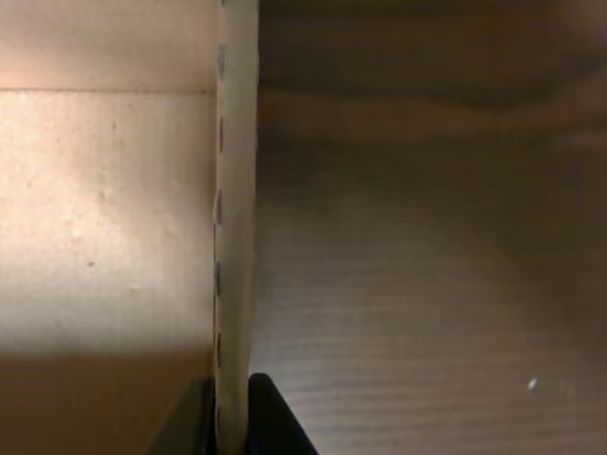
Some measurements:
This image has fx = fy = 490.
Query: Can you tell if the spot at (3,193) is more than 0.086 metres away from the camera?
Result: yes
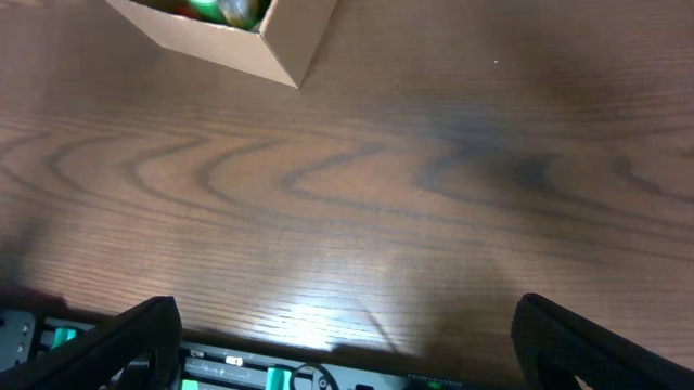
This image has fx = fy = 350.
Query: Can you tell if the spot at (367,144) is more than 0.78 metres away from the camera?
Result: no
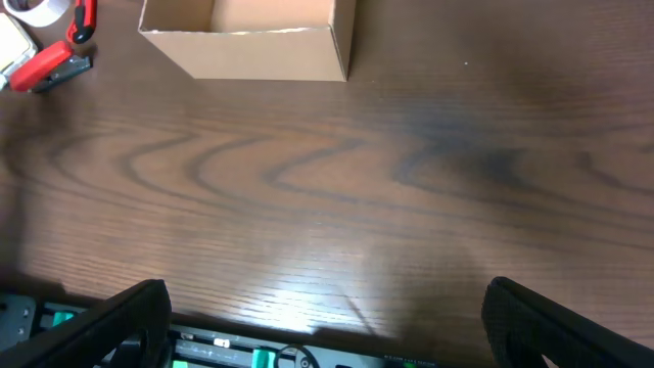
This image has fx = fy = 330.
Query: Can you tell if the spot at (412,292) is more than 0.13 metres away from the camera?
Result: yes
